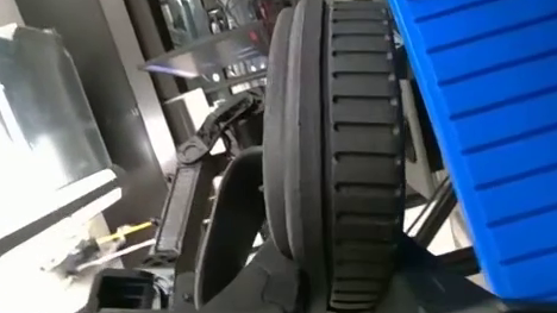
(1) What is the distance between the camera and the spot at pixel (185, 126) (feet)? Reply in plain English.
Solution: The range from the camera to the spot at pixel (185, 126) is 10.9 ft.
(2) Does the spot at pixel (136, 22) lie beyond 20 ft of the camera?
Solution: no
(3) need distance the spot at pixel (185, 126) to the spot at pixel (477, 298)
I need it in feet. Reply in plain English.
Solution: As the crow flies, the spot at pixel (185, 126) to the spot at pixel (477, 298) is 11.1 ft.
